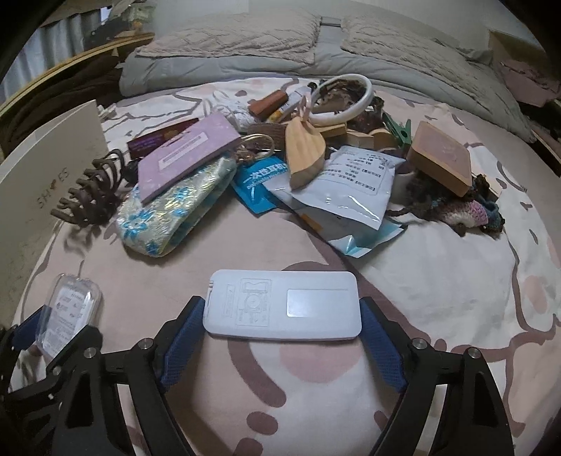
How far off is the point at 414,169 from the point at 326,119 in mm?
96

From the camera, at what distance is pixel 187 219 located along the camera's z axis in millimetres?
135

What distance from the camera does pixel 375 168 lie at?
5.46 inches

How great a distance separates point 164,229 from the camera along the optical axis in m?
0.12

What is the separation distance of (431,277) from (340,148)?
0.470ft

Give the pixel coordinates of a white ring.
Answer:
[347,98]

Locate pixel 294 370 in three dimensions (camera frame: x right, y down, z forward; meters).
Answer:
(0.006, 0.062, 0.092)

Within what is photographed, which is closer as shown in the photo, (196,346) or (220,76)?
(196,346)

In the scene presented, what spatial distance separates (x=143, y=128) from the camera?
0.30 meters

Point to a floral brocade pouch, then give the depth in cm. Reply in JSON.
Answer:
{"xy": [168, 214], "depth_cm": 12.7}

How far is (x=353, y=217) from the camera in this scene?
12.0 centimetres

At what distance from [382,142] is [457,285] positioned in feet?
0.47

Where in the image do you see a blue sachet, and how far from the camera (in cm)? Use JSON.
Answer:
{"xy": [259, 182], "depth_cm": 16.3}

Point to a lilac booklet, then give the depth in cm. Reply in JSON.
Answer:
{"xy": [186, 156], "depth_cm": 15.1}

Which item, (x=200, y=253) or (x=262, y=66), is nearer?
(x=200, y=253)

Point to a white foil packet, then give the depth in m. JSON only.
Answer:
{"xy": [347, 186], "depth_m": 0.134}

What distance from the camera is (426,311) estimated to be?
0.347 feet

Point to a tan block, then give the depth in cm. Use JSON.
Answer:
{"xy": [442, 161], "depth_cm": 13.2}

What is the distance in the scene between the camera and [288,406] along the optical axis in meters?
0.08

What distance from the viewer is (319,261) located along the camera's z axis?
0.13 metres

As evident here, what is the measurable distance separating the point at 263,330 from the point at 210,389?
42mm

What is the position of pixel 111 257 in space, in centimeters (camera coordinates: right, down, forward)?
(-13.6, 1.3, 13.3)
